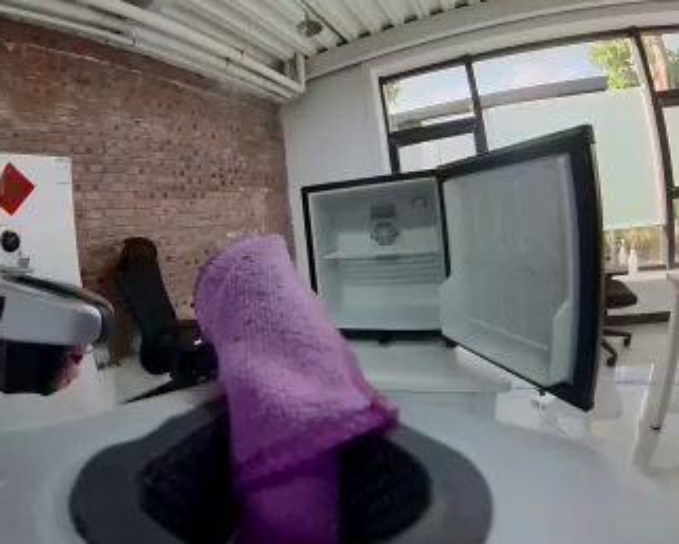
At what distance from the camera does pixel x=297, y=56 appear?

276 centimeters

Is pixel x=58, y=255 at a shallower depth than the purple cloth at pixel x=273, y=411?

nope

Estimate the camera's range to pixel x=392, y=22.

237 centimeters

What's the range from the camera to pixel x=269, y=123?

304 centimeters

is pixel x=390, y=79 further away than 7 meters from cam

nope

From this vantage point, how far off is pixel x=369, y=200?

105 centimeters

